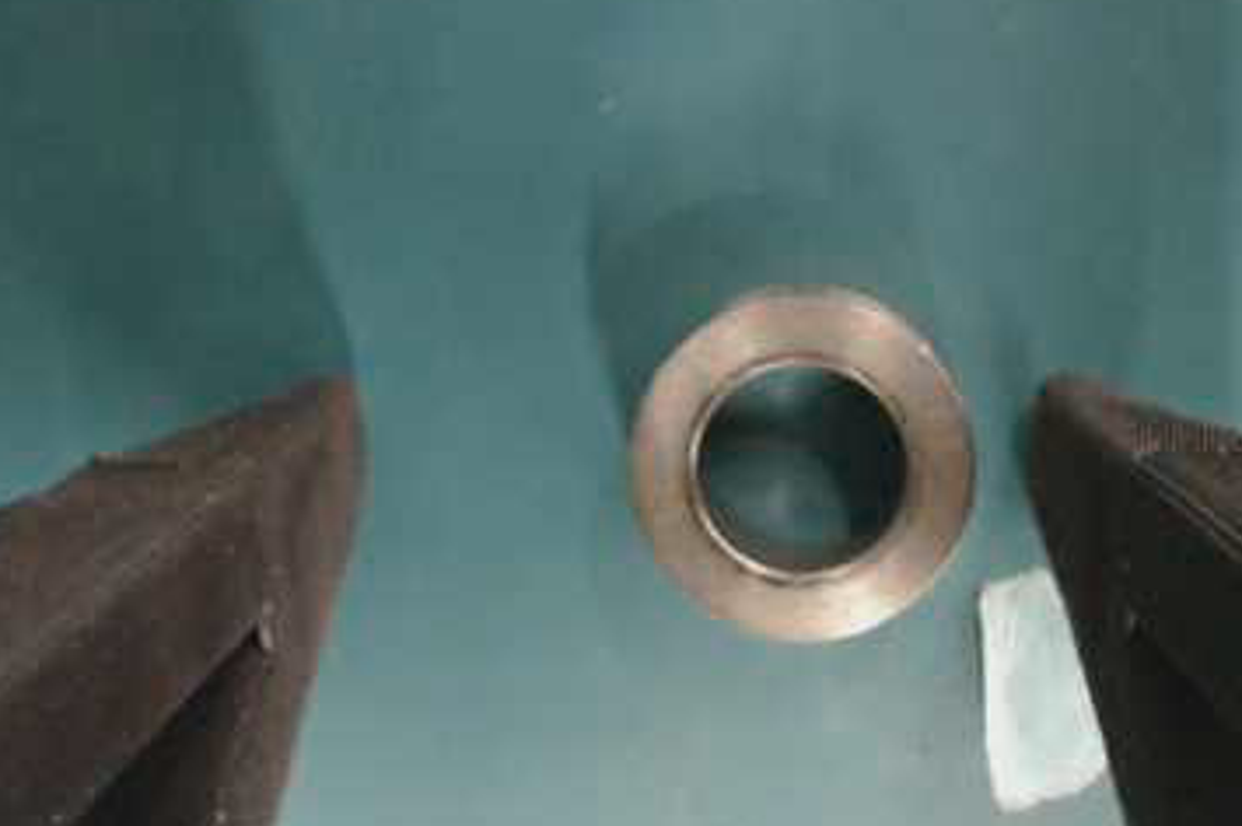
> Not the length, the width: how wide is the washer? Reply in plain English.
Edge to edge, the washer spans 2.5 cm.
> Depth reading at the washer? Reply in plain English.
The camera depth at the washer is 16.8 cm.
